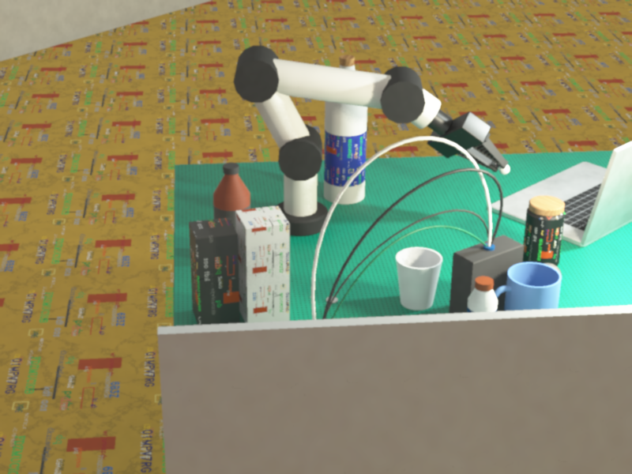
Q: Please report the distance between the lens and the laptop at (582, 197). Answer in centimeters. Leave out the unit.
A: 249
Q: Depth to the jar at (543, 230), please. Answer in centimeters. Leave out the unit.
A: 218
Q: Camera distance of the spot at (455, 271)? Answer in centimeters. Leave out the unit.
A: 203
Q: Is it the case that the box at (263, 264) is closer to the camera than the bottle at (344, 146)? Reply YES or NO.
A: YES
